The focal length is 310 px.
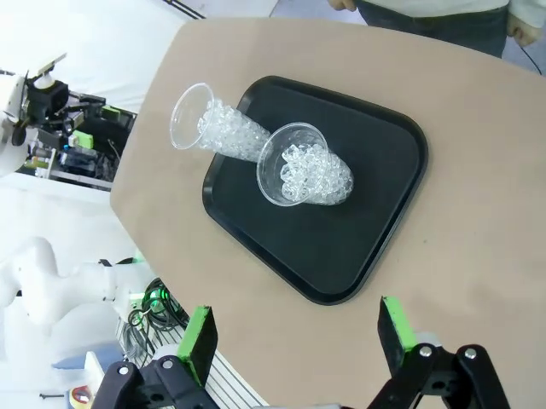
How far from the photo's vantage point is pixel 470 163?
0.291 meters

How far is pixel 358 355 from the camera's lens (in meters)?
0.361

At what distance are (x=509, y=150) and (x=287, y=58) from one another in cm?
39.8

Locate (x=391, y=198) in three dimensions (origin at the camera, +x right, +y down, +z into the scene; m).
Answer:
(0.152, -0.019, 0.355)

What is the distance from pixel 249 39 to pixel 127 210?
545mm

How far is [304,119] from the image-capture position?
0.460 m

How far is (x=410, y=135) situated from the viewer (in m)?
0.345

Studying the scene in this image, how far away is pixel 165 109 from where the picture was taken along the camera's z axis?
0.737 meters

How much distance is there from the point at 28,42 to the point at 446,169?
2.117 m

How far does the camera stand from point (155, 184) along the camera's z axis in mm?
721

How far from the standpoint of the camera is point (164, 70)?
797 millimetres

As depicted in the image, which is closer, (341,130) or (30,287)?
(341,130)

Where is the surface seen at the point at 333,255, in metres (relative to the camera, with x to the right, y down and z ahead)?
(0.091, 0.054, 0.402)

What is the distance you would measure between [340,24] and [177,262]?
0.565 metres

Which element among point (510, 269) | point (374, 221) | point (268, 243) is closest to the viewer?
point (510, 269)

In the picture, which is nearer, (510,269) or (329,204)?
(510,269)

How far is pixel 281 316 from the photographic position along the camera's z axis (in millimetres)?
457

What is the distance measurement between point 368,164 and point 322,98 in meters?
0.132

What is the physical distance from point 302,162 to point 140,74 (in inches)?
76.86

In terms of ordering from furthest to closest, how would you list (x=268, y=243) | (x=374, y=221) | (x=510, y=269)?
(x=268, y=243)
(x=374, y=221)
(x=510, y=269)

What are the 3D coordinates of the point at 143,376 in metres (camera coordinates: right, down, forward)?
(-0.045, 0.060, 0.098)

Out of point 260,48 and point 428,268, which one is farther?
point 260,48

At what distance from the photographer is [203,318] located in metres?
0.130
